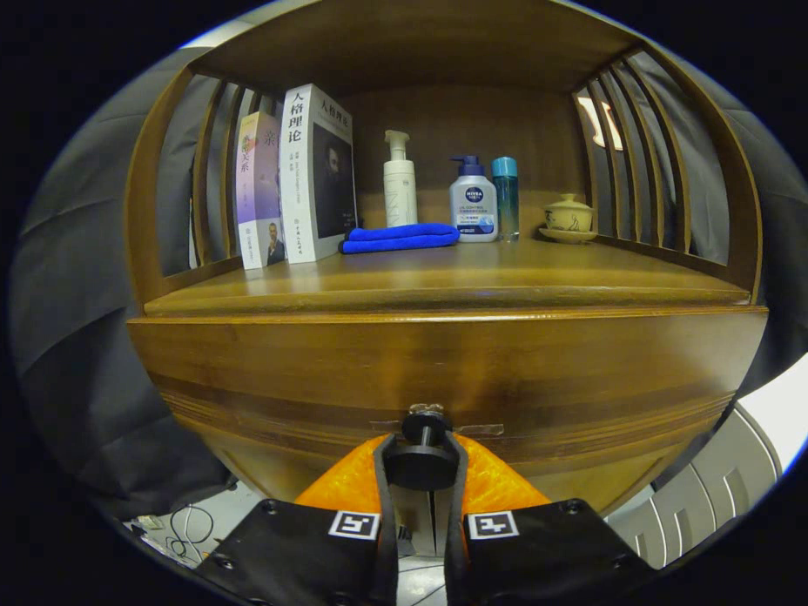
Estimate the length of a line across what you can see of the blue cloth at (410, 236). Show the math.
Real span: about 13.5 cm
Edge pixels: (341, 242), (458, 232)
Span in pixels = sqrt((458 - 341)^2 + (242 - 232)^2) = 117 px
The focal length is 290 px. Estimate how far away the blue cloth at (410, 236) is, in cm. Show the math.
Distance from the camera = focal length * real span / span in pixels = 290 * 13.5 / 117 = 33.5 cm
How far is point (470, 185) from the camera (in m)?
0.315
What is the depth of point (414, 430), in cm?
14.9
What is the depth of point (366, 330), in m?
0.142
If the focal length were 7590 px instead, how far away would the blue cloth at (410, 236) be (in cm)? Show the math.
Distance from the camera = focal length * real span / span in pixels = 7590 * 13.5 / 117 = 875.8 cm
